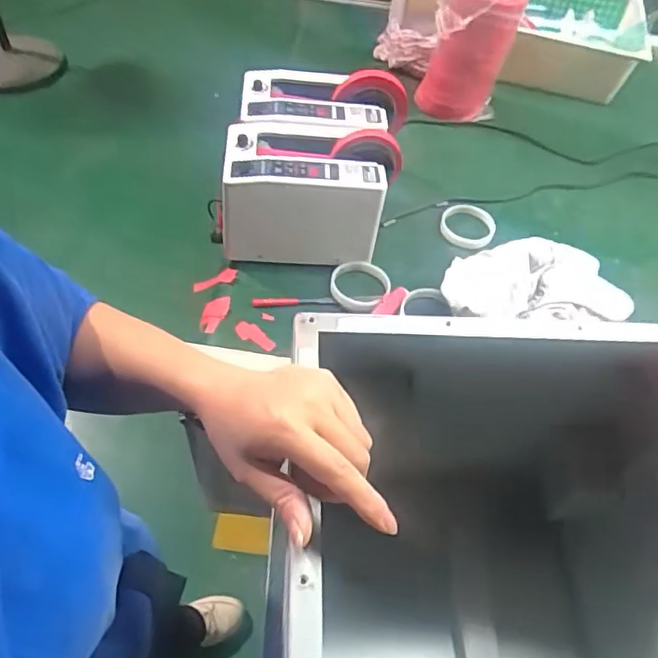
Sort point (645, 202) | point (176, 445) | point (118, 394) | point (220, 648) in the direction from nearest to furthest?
1. point (118, 394)
2. point (645, 202)
3. point (220, 648)
4. point (176, 445)

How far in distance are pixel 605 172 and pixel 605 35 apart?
405 mm

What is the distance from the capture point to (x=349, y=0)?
1.377 metres

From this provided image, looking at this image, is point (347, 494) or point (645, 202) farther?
point (645, 202)

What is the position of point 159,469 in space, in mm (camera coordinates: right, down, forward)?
(-441, 367, 1501)

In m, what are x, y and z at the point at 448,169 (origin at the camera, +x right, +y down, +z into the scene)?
(0.218, -0.289, 1.049)

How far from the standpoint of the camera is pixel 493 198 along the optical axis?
972 millimetres

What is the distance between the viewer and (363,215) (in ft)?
2.522

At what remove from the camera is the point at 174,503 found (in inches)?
57.46

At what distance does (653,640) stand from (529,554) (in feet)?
0.397

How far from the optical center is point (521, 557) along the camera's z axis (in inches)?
23.03

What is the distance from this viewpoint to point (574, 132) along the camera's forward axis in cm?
120.5

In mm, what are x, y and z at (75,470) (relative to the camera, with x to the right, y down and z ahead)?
(-131, 73, 299)

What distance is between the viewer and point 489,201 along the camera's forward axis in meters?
0.958

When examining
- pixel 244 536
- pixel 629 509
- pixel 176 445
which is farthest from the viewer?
pixel 176 445

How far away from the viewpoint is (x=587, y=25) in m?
1.231

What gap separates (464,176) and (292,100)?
1.179 feet

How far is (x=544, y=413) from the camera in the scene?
494 millimetres

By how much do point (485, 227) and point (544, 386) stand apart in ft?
1.612

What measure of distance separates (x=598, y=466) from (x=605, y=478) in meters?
0.012

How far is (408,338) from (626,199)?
0.794 meters

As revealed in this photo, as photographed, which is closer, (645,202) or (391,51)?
(645,202)

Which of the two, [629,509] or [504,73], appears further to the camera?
[504,73]
